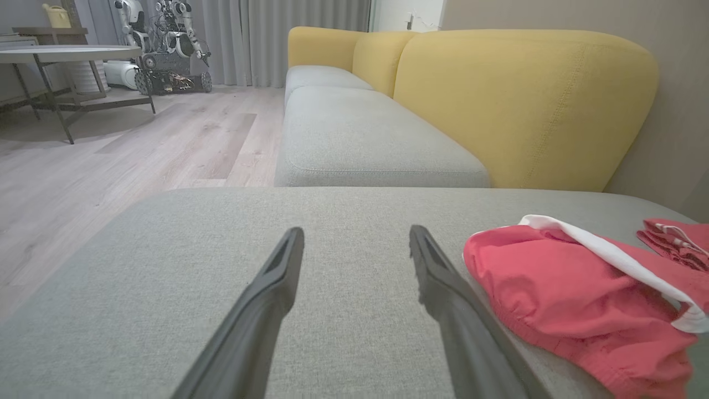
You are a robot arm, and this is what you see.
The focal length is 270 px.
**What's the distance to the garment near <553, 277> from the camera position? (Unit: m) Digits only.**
0.223

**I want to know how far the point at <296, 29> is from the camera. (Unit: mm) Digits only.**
2562

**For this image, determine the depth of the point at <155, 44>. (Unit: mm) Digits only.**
2713

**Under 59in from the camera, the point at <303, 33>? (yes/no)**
No.

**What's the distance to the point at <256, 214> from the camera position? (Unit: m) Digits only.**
0.377

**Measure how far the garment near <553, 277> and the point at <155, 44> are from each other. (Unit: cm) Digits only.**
381.3

